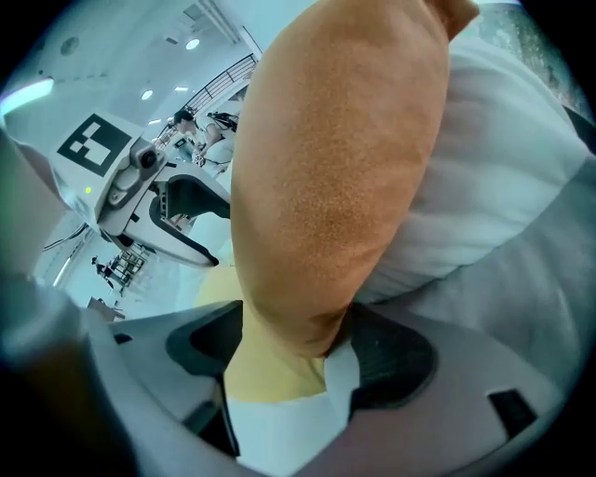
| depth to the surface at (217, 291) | 13 inches |
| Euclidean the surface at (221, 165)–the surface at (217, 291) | 67 inches |
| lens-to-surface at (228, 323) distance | 3 inches |
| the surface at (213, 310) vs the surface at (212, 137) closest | the surface at (213, 310) |
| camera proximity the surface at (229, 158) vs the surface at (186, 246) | the surface at (186, 246) |
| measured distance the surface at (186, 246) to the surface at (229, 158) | 66 inches |
